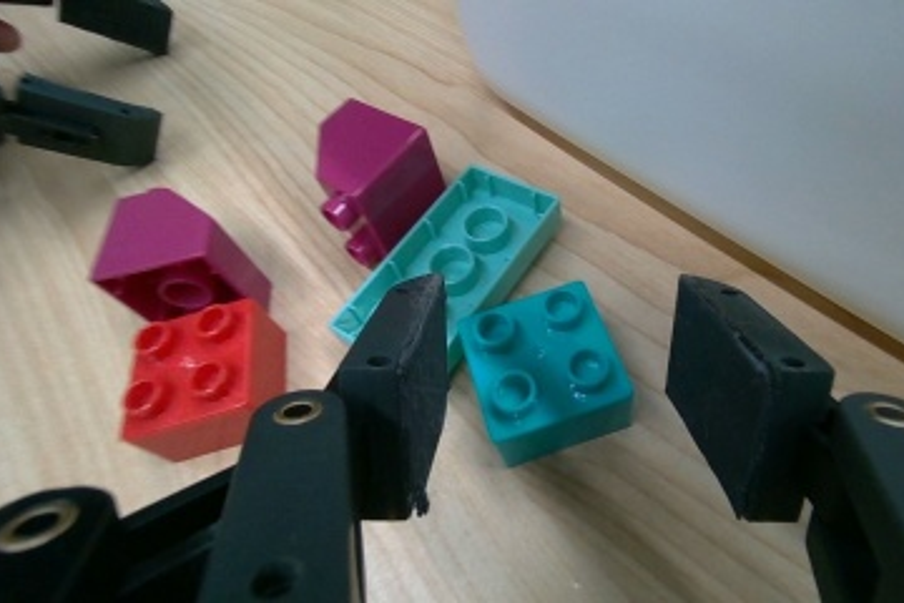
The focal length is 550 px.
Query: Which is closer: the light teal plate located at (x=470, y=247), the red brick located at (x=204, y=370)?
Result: I'd say the red brick.
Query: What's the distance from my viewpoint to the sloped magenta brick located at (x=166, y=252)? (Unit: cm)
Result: The sloped magenta brick located at (x=166, y=252) sits about 13.7 centimeters away.
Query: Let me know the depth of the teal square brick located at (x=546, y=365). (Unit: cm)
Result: I'd say 11.9 centimeters.
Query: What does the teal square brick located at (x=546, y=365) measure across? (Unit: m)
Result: 0.032 meters wide.
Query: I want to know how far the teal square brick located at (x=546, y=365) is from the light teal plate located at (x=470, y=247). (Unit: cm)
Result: Roughly 4.8 centimeters.
